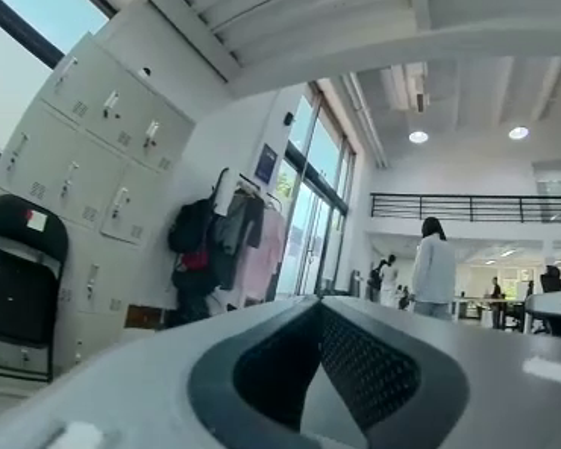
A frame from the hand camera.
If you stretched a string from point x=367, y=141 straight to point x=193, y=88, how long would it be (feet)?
Best guess: 18.8 ft.
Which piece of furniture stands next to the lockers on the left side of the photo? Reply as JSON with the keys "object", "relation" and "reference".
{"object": "black chair", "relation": "next to", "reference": "lockers"}
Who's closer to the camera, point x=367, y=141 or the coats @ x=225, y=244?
The nearer one is the coats @ x=225, y=244.
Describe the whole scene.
The photo shows a bright indoor space with white walls, tall windows and a railed upper level, seen past part of a device in the foreground. Lockers and a black chair are on the left, with clothes and bags hanging near the windows. Several people are further back, including one with dark hair and a light top.
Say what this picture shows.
It shows a wide, tilted view of a bright, open workspace with lockers, hanging clothes, tall windows and a few people in the background.
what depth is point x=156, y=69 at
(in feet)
It's roughly 5.1 ft from the lens.
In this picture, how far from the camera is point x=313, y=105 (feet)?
Depth: 14.0 ft.
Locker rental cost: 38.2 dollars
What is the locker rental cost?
The locker rental cost is 38.2 dollars.
